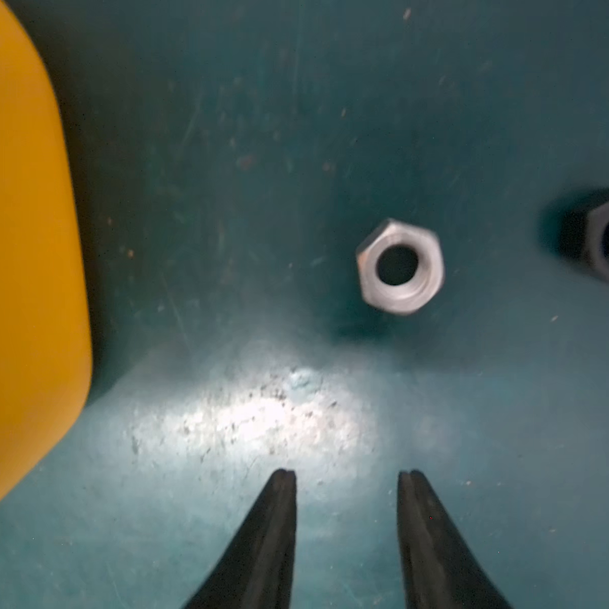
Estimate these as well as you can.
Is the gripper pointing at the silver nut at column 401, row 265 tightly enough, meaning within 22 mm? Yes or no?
no
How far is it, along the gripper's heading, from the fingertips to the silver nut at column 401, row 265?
approx. 44 mm
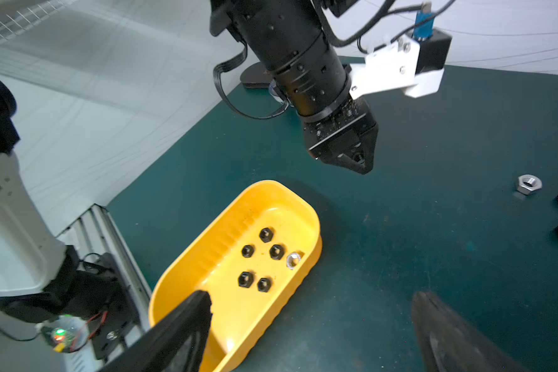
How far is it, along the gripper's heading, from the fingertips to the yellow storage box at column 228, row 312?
approx. 139 mm
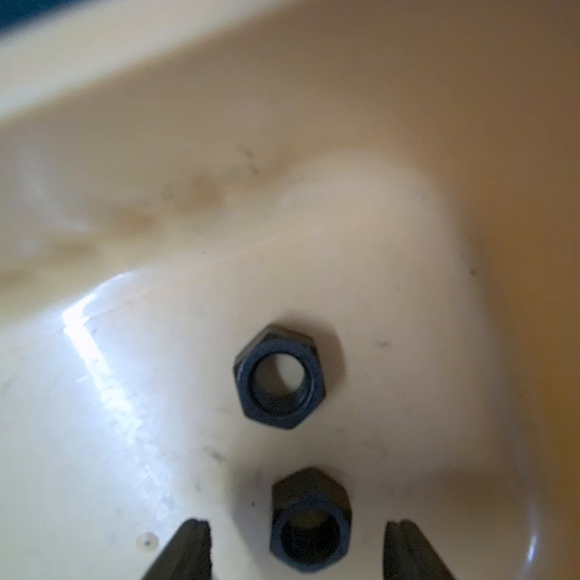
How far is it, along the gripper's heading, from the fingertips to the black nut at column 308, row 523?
approx. 12 mm
